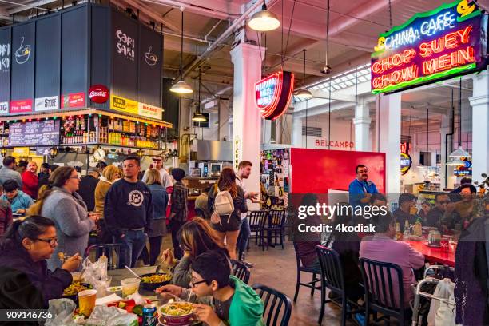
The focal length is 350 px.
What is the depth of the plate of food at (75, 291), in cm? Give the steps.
Endpoints: (62, 297), (91, 287)
True span ≈ 18.4 cm
Apparent span = √((91 − 62)² + (297 − 287)²) = 31 px
Depth = focal length × true span / apparent span = 350 × 18.4 / 31 = 207.7 cm
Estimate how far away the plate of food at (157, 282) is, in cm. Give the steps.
Endpoints: (139, 282), (171, 280)
True span ≈ 20.6 cm
Apparent span = √((171 − 139)² + (282 − 280)²) = 32 px
Depth = focal length × true span / apparent span = 350 × 20.6 / 32 = 225.3 cm
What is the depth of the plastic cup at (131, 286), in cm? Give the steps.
Endpoints: (120, 285), (139, 285)
True span ≈ 11.7 cm
Apparent span = 139 − 120 = 19 px
Depth = focal length × true span / apparent span = 350 × 11.7 / 19 = 215.5 cm
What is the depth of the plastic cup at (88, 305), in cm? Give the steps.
Endpoints: (89, 289), (86, 317)
True span ≈ 15.0 cm
Apparent span = √((89 − 86)² + (317 − 289)²) = 28 px
Depth = focal length × true span / apparent span = 350 × 15.0 / 28 = 187.5 cm
